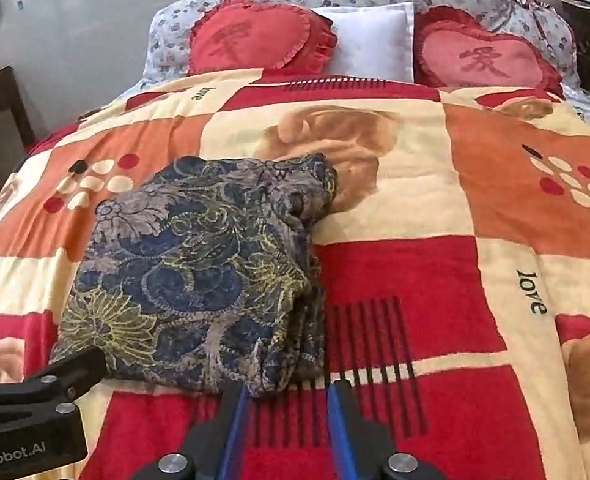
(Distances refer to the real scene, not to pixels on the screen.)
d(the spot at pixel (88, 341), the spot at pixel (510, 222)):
40.0 centimeters
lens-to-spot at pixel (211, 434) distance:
8.4 centimeters
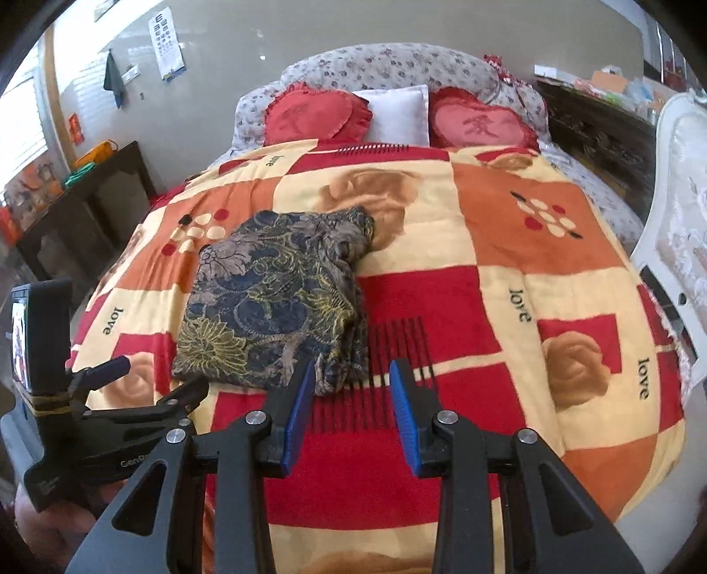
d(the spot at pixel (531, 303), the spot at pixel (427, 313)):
15.2 centimeters
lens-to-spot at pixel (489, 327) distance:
26.1 centimeters
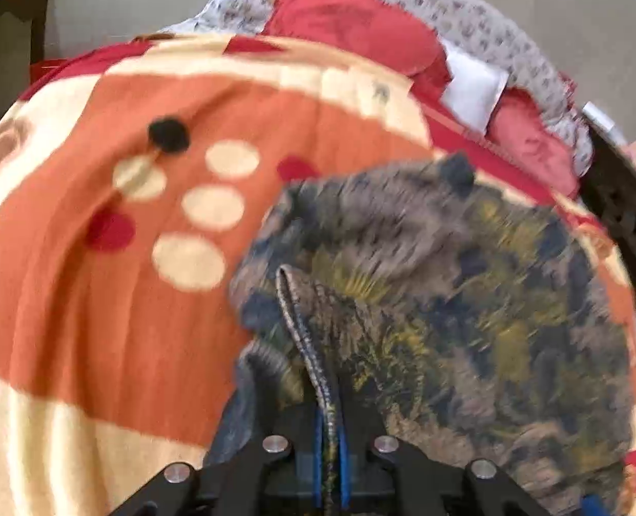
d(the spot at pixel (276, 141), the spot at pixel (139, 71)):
15.9 centimeters
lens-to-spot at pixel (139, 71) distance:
21.2 centimeters
